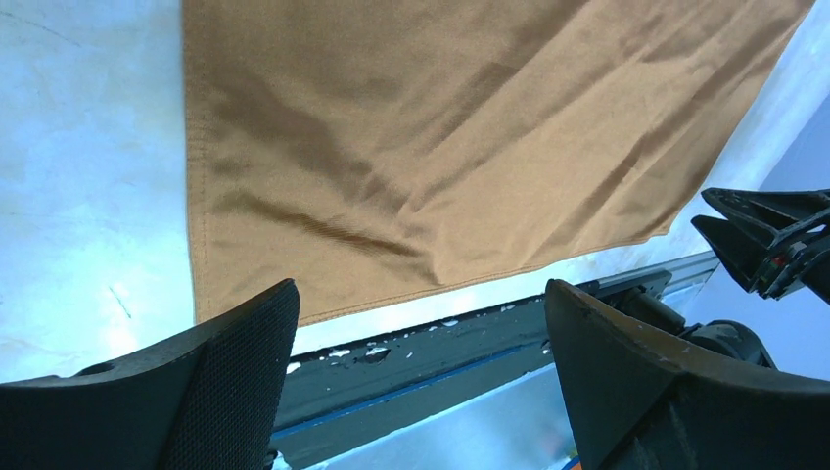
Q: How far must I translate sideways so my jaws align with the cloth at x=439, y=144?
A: Right 0.4 inches
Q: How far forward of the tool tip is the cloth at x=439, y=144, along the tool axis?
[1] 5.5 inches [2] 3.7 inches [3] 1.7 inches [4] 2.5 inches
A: 2
